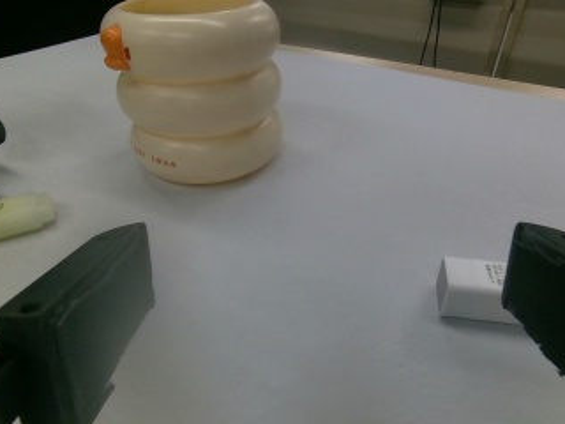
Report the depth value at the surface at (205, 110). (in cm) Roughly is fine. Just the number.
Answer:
21
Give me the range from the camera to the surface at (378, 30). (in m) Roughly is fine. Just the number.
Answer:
1.39
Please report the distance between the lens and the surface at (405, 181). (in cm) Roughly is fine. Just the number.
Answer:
24
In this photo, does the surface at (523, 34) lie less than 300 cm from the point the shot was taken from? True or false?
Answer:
True
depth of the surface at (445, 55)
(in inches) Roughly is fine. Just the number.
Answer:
53
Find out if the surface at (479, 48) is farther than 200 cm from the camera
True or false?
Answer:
False
